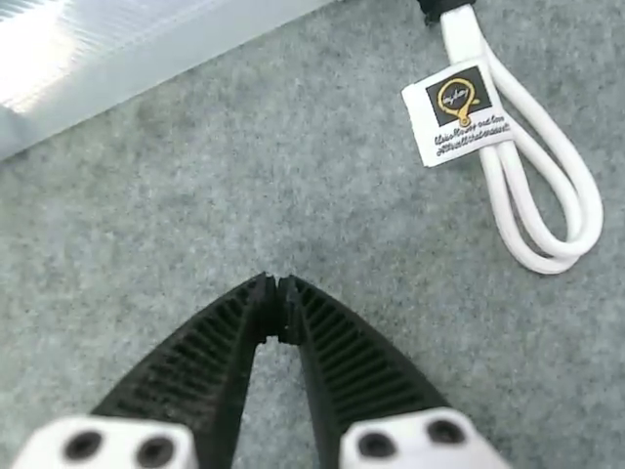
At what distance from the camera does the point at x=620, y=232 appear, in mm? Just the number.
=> 141
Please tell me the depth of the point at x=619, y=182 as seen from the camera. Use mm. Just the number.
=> 143
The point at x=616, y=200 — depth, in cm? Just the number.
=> 14.2
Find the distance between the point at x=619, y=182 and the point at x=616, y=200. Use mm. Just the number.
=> 6
